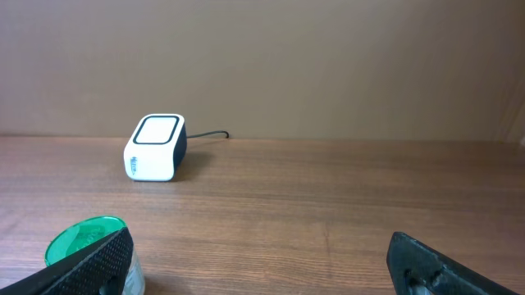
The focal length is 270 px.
Suppose a hand presses on the camera-view left side of the green-lidded jar and shoves it sideways; will the green-lidded jar go toward the gripper or away from the gripper? Format: JSON
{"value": "toward the gripper"}

Looking at a transparency of this image from its reverse side, is the green-lidded jar to the right or left? Format: JSON
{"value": "right"}

